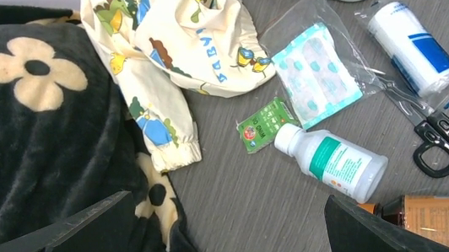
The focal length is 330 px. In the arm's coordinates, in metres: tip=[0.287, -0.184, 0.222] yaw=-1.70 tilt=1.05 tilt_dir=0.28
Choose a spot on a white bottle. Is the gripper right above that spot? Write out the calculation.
White bottle: at (349, 168)
Going straight down, the gripper lands at: (350, 187)
Gap right in the image ≈ 0.011 m
Gap up in the image ≈ 0.018 m
Image right, in the arm's axes = (cos(yaw), sin(yaw)) = (cos(-1.70), sin(-1.70)) = (-0.129, -0.992)
Image up, in the arm's axes = (-sin(yaw), cos(yaw)) = (0.992, -0.129)
Move = gap right × image right + gap up × image up = 0.011 × (-0.129, -0.992) + 0.018 × (0.992, -0.129) = (0.016, -0.013) m
New position = tip + move = (0.287, -0.184) + (0.016, -0.013) = (0.303, -0.197) m
Distance to move = √(0.016² + (-0.013)²) = 0.021 m
Lined up (within 0.02 m)? 0.021 ≥ 0.02, so no
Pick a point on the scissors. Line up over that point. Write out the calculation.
Scissors: at (436, 127)
Going straight down, the gripper lands at: (350, 187)
Gap right in the image ≈ 0.073 m
Gap up in the image ≈ 0.053 m
Image right, in the arm's axes = (cos(yaw), sin(yaw)) = (cos(-1.70), sin(-1.70)) = (-0.129, -0.992)
Image up, in the arm's axes = (-sin(yaw), cos(yaw)) = (0.992, -0.129)
Move = gap right × image right + gap up × image up = 0.073 × (-0.129, -0.992) + 0.053 × (0.992, -0.129) = (0.043, -0.079) m
New position = tip + move = (0.287, -0.184) + (0.043, -0.079) = (0.330, -0.263) m
Distance to move = √(0.043² + (-0.079)²) = 0.090 m
Lined up before moving (within 0.02 m)? 0.090 ≥ 0.02, so no
